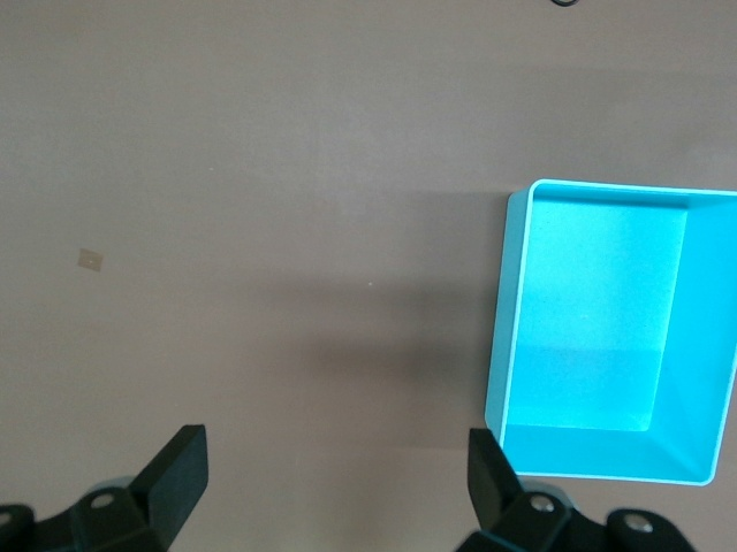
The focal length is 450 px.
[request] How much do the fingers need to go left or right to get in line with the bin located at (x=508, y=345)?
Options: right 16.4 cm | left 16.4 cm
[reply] right 16.4 cm
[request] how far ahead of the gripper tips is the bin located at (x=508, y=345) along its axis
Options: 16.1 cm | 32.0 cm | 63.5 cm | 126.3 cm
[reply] 32.0 cm
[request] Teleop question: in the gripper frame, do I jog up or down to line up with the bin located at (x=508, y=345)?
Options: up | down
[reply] down
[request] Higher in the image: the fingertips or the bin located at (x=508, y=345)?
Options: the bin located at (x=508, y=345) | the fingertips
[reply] the bin located at (x=508, y=345)
